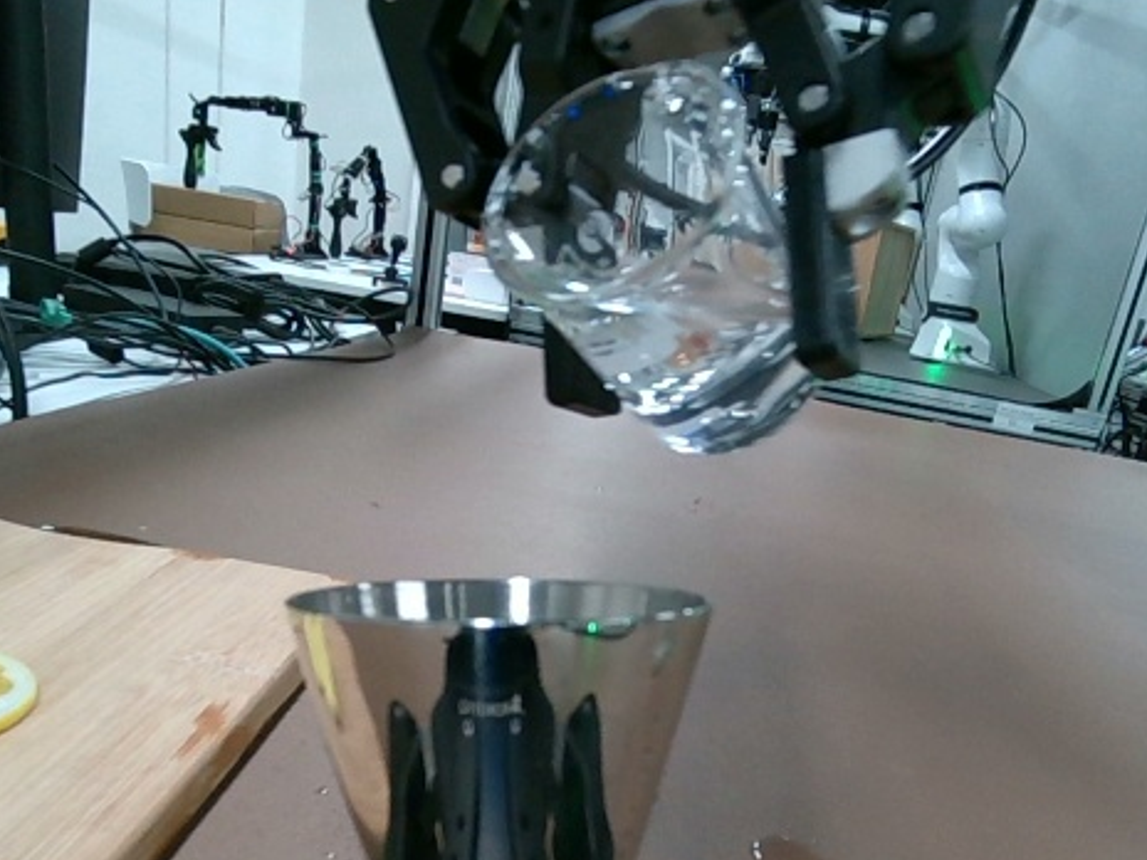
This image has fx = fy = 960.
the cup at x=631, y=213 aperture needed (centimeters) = 5.9
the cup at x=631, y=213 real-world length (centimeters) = 9.0
